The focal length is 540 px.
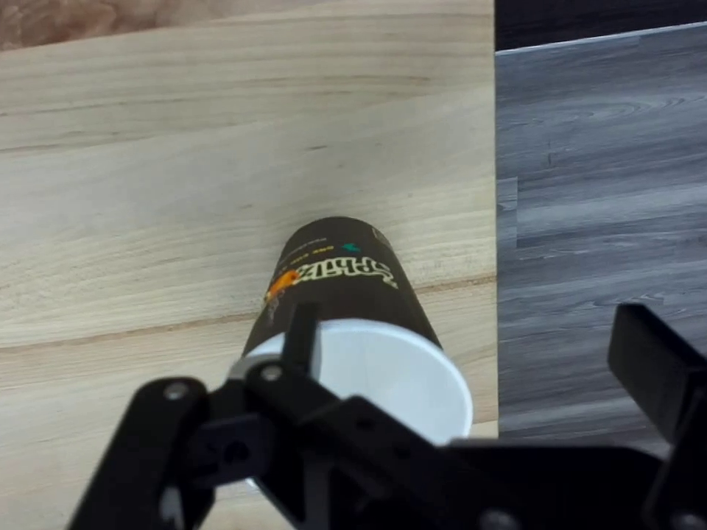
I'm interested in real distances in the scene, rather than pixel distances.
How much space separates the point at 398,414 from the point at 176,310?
0.480 feet

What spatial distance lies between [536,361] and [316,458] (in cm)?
153.9

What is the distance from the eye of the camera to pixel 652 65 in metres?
1.104

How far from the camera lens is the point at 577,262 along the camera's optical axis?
135.2 centimetres

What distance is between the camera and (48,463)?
0.339m

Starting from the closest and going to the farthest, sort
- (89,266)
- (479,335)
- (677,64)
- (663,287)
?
(89,266)
(479,335)
(677,64)
(663,287)

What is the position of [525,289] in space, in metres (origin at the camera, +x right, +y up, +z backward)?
(0.446, -0.064, -1.389)

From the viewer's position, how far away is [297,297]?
7.75 inches

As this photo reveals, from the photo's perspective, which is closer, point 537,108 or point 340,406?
point 340,406

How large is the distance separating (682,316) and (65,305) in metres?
1.584

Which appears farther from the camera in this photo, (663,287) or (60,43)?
(663,287)

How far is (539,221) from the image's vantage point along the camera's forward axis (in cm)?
128.6

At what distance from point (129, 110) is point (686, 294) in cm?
155.0

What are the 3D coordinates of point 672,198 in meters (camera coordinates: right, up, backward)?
(0.759, 0.159, -1.268)

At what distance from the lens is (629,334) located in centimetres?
14.7

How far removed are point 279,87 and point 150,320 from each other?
5.61 inches

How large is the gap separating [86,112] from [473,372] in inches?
9.57

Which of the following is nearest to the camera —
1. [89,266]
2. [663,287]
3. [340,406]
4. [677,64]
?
[340,406]

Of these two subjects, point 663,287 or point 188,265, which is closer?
point 188,265

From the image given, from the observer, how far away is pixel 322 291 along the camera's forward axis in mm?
196

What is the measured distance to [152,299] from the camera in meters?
0.283

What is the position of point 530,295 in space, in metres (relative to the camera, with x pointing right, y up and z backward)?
(0.463, -0.080, -1.401)

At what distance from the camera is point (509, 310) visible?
4.664ft
